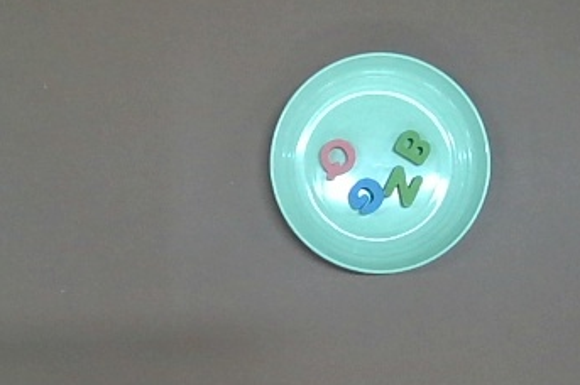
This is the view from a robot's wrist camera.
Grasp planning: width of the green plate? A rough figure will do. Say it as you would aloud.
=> twenty centimetres
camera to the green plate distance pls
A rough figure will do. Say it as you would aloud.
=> sixty centimetres
